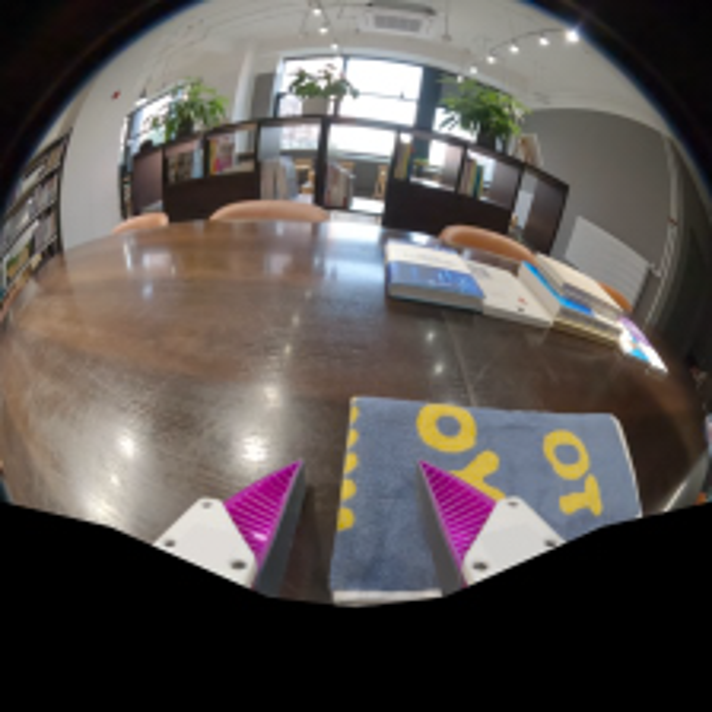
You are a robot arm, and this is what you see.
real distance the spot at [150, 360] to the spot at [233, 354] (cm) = 10.8
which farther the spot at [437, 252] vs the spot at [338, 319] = spot at [437, 252]
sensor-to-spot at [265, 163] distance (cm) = 124.8
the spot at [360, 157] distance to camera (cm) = 412.4
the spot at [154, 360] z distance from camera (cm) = 25.9
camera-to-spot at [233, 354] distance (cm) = 28.5
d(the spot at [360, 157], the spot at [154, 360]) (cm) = 529.2
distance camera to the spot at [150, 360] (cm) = 25.8
